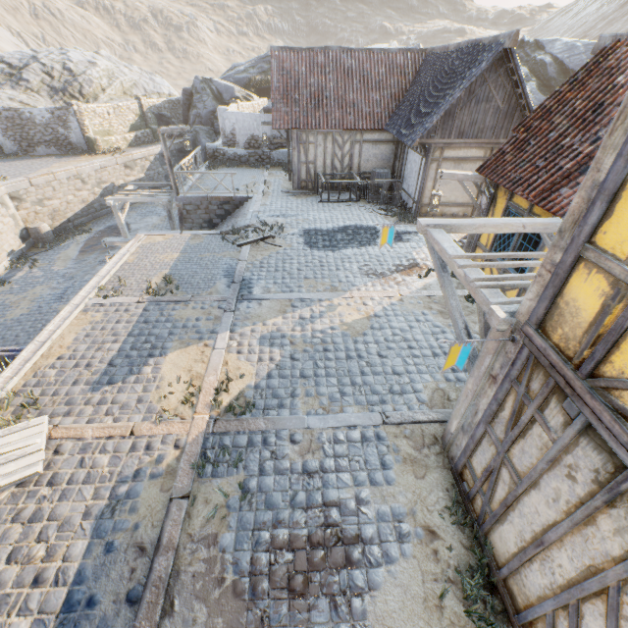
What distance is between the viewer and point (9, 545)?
429cm

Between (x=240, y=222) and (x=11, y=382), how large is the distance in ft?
31.8

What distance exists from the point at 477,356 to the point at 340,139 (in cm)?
1437

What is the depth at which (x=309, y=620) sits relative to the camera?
3719 mm

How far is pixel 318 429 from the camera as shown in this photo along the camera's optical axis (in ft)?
18.7

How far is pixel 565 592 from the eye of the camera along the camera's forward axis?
115 inches

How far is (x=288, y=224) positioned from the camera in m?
13.3

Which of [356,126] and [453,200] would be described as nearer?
[453,200]

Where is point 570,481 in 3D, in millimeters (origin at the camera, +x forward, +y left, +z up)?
(2875, -2349, -1532)

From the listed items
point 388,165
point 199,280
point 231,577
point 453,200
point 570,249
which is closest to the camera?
point 570,249

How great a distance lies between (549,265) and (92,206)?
26.9m

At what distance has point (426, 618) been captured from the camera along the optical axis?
12.3 feet

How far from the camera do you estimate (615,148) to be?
2381mm

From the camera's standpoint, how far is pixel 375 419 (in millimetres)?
5863

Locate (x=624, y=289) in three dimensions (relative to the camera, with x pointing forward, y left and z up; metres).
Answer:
(2.30, -2.28, 0.18)

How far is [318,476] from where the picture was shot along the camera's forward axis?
5043mm

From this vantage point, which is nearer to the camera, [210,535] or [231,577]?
[231,577]

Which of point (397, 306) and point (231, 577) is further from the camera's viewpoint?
point (397, 306)

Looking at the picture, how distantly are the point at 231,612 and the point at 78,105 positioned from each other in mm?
30693

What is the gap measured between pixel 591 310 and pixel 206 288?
345 inches

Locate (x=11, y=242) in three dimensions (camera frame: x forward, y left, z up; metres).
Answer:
(17.33, 16.71, 3.93)

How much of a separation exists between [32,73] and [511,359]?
136ft

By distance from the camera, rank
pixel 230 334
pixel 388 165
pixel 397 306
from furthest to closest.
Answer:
pixel 388 165 > pixel 397 306 > pixel 230 334
